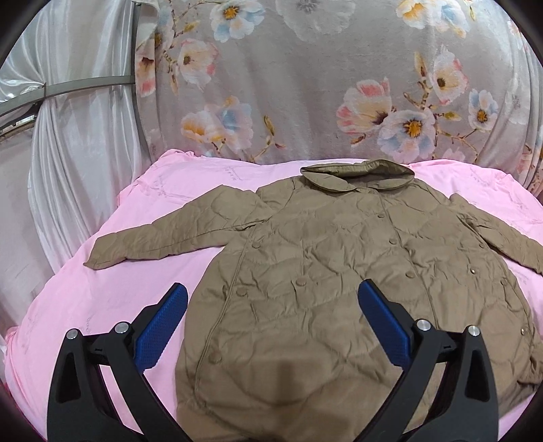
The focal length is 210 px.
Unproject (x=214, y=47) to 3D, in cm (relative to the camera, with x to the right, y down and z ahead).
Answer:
(-17.2, -52.4, 45.0)

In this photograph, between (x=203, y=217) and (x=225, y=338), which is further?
(x=203, y=217)

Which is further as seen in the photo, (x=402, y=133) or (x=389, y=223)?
(x=402, y=133)

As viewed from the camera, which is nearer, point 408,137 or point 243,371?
point 243,371

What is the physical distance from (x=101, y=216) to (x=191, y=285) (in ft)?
1.396

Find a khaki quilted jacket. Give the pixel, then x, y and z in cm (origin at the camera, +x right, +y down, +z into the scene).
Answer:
(322, 289), at (6.0, 7.9, 22.8)

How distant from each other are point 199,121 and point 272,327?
0.680m

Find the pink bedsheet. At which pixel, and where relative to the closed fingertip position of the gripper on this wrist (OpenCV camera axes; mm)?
(102, 289), offset (-296, 85, 132)

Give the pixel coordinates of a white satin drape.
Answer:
(78,136)

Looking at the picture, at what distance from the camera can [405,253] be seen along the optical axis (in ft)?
0.810

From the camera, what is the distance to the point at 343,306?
20.0 cm

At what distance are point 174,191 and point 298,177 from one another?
1.071ft

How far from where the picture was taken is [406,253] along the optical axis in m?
0.247

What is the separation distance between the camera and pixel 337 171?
468mm

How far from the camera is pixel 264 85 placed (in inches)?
20.38

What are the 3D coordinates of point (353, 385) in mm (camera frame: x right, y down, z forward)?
(65, 129, 117)

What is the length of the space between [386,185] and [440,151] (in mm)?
374

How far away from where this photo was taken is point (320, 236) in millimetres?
312

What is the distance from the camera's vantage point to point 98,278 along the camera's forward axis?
286mm

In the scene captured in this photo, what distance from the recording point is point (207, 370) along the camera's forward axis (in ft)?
0.465

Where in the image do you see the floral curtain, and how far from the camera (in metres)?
(305,85), 0.497 metres
